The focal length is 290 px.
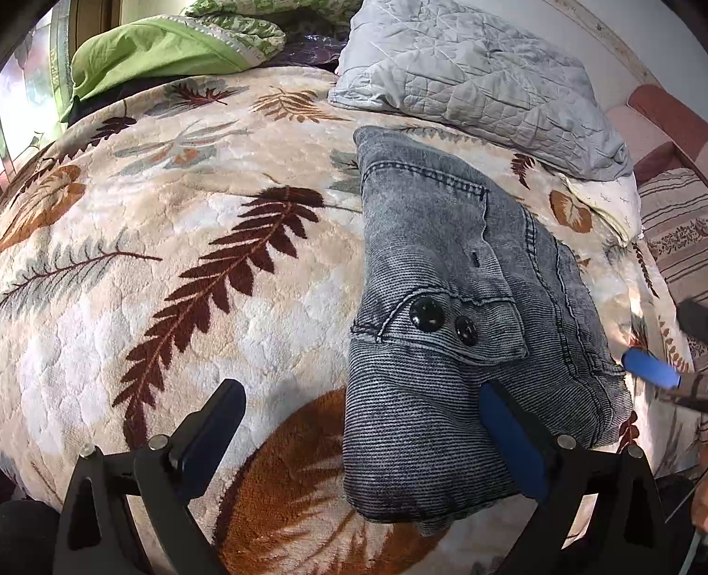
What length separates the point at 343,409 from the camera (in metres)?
0.134

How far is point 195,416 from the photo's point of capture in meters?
0.077

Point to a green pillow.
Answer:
(165, 56)

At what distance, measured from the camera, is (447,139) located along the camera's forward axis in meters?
0.390

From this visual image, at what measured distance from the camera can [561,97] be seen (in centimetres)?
35.5

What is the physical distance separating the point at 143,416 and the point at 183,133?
12.86 inches

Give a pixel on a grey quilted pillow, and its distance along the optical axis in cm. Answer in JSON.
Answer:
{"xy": [477, 84], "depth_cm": 35.6}

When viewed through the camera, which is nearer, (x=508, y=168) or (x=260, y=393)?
(x=260, y=393)

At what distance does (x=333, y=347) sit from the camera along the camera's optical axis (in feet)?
0.501

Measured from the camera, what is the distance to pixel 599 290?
0.834 ft

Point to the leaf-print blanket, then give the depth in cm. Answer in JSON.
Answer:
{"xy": [174, 260], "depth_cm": 16.1}

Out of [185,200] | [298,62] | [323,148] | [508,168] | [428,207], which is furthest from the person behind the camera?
[298,62]

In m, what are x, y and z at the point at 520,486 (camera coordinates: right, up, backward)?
(0.052, -0.061, -0.062)

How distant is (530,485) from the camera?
0.057 m

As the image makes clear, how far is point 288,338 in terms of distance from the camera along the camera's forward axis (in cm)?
15.0

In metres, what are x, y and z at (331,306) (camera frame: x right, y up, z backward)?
(-0.013, -0.011, -0.169)

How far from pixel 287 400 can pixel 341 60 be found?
1.767ft

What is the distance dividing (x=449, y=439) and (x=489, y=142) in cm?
53.4

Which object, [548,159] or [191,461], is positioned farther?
[548,159]

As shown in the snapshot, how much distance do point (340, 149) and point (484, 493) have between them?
323 millimetres
